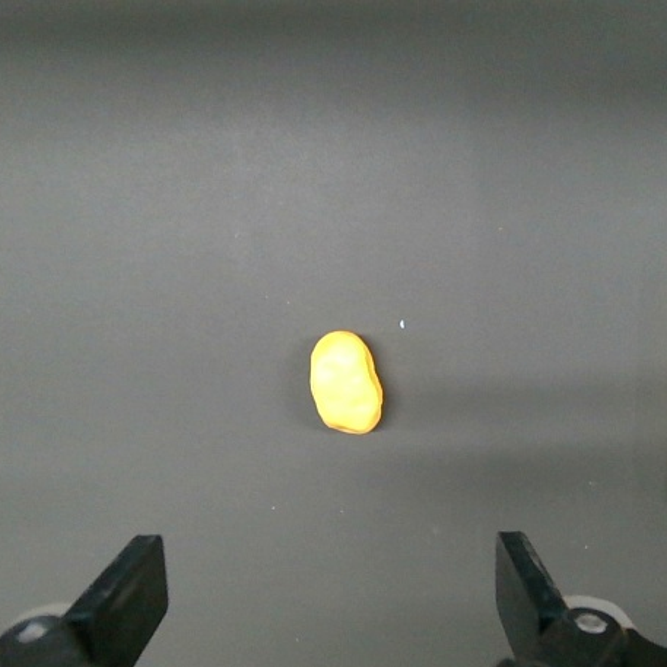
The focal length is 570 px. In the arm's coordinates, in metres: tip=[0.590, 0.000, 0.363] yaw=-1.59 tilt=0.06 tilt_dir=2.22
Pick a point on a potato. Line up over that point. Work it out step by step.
Potato: pixel (348, 383)
Going straight down, the gripper lands at: (374, 381)
Offset right in the picture ≈ -0.022 m
Offset up in the picture ≈ 0.001 m
Picture right, in the arm's axes = (cos(yaw), sin(yaw)) = (cos(-1.59), sin(-1.59)) = (-0.019, -1.000)
Picture up, in the arm's axes = (-sin(yaw), cos(yaw)) = (1.000, -0.019)
Move = offset right · picture right + offset up · picture up = -0.022 · (-0.019, -1.000) + 0.001 · (1.000, -0.019) = (0.001, 0.022) m
New position = tip + move = (0.590, 0.000) + (0.001, 0.022) = (0.591, 0.022) m
Distance to move = √(0.001² + 0.022²) = 0.022 m
Lined up before moving (within 0.02 m)? 0.022 ≥ 0.02, so no
